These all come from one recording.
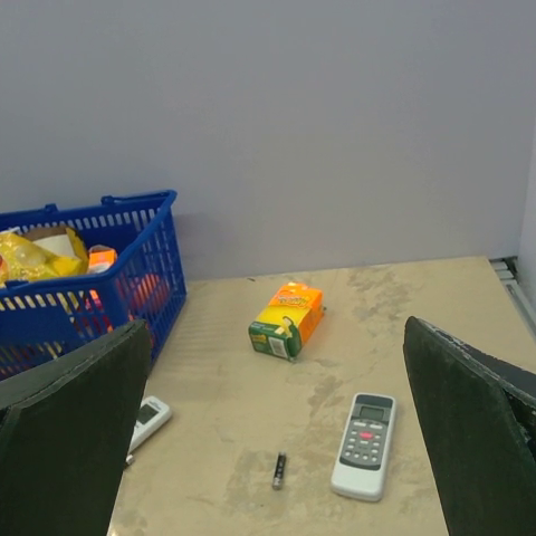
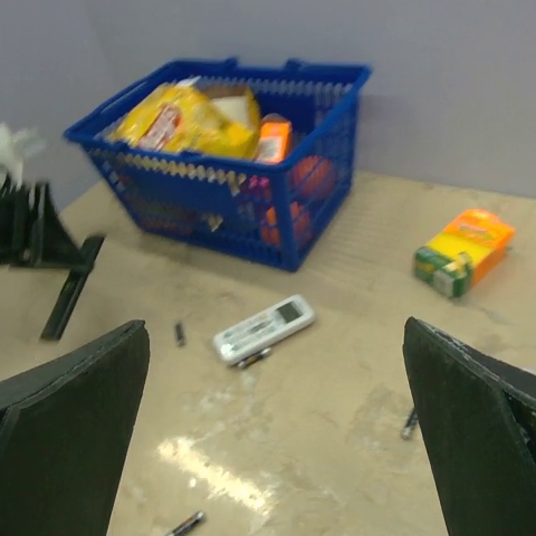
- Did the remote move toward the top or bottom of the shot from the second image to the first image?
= bottom
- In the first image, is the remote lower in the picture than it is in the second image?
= yes
